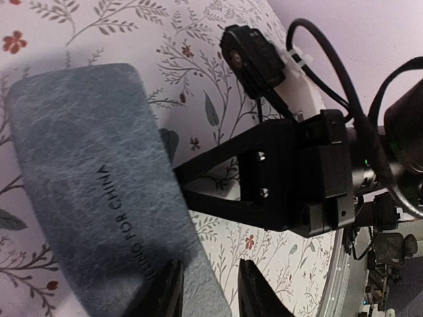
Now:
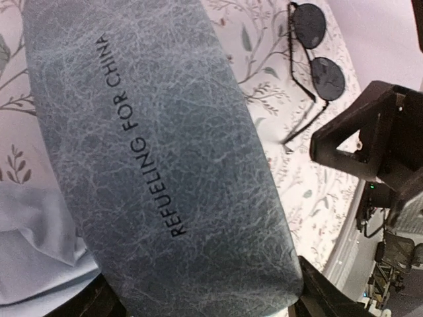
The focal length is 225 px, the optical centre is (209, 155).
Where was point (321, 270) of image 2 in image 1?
[317, 308]
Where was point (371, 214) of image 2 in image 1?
[357, 232]
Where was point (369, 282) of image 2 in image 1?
[367, 291]
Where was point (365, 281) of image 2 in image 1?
[362, 291]
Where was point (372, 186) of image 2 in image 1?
hidden
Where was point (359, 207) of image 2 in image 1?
[344, 232]
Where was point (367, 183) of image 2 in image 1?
hidden
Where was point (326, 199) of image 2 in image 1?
[311, 244]
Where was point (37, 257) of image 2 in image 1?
out of view
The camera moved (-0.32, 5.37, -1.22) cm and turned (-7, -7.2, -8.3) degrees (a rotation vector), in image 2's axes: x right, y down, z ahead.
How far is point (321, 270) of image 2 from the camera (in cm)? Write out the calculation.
Match in image 1: (317, 308)
Lens distortion: too large to triangulate
Depth by eye ≈ 30.3 cm
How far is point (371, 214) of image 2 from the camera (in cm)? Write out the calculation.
Match in image 1: (357, 232)
Lens distortion: too large to triangulate
Depth by eye ≈ 49.9 cm
